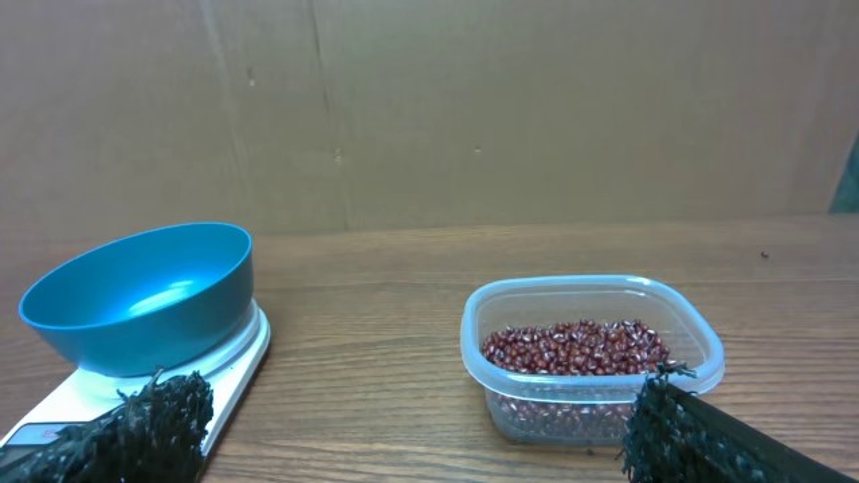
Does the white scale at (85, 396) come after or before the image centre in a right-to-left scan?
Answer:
After
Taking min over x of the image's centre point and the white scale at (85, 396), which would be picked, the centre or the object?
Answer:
The object
